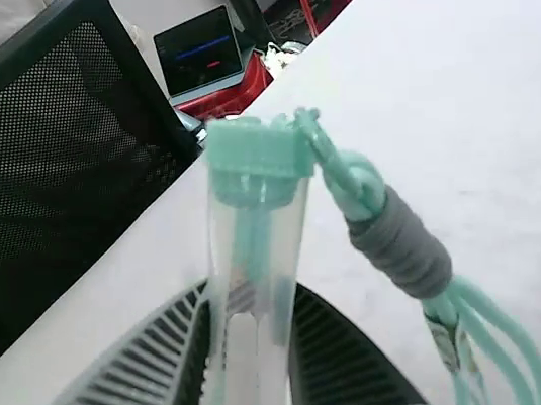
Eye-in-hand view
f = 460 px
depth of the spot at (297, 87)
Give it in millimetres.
417
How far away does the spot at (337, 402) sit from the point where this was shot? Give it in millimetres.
83
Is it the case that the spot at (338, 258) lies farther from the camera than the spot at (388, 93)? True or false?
false
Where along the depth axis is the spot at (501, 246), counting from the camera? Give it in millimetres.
244
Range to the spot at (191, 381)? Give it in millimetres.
89
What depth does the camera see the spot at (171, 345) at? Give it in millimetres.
94
